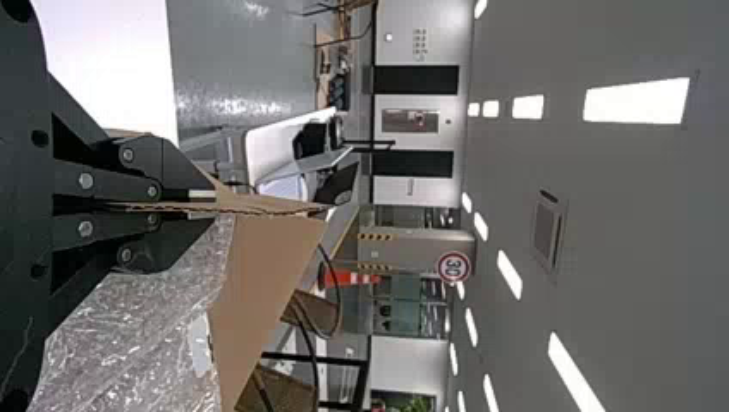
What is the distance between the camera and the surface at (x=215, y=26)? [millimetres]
2359mm
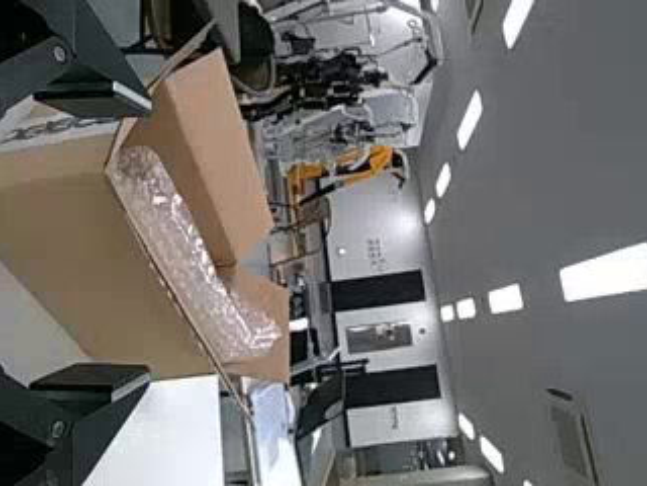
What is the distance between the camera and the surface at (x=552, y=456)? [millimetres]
4329mm
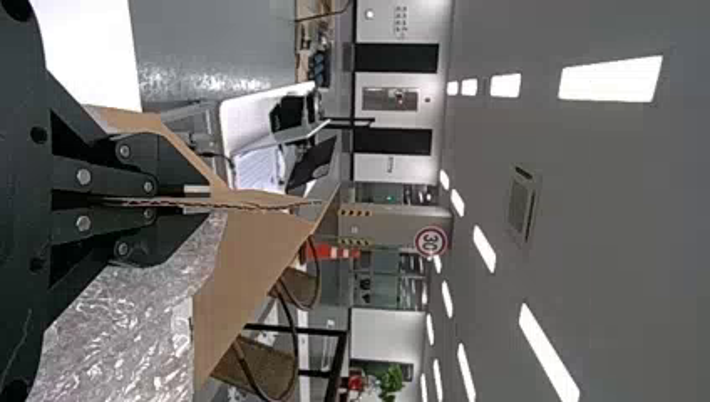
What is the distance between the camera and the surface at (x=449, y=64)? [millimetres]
9351mm
